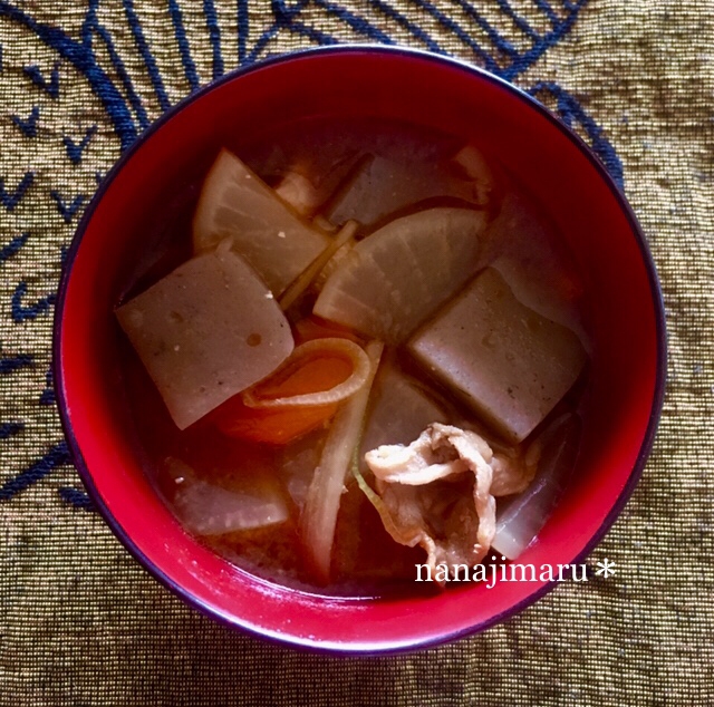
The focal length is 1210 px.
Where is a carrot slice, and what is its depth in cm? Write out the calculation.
Pixel: (286, 415)
Edges: (224, 434), (351, 366)
Span in pixels = sqrt((351 - 224)^2 + (434 - 366)^2) = 144 px
Actual span ≈ 3.0 cm
Distance = focal length * actual span / span in pixels = 1210 * 3.0 / 144 = 25.2 cm
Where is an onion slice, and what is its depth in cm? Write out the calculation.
Pixel: (334, 475)
Edges: (316, 575), (372, 341)
Span in pixels = sqrt((372 - 316)^2 + (575 - 341)^2) = 241 px
Actual span ≈ 4.9 cm
Distance = focal length * actual span / span in pixels = 1210 * 4.9 / 241 = 24.6 cm
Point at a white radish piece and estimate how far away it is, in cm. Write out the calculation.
Pixel: (403, 272)
Edges: (327, 319), (483, 219)
Span in pixels = sqrt((483 - 327)^2 + (319 - 219)^2) = 185 px
Actual span ≈ 3.8 cm
Distance = focal length * actual span / span in pixels = 1210 * 3.8 / 185 = 24.9 cm
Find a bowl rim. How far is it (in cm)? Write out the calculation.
Pixel: (413, 640)
Edges: (176, 591), (551, 114)
Span in pixels = sqrt((551 - 176)^2 + (591 - 114)^2) = 607 px
Actual span ≈ 11.4 cm
Distance = focal length * actual span / span in pixels = 1210 * 11.4 / 607 = 22.7 cm
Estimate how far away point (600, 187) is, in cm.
23.6
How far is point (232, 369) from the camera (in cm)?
24.4
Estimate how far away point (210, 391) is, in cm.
24.4
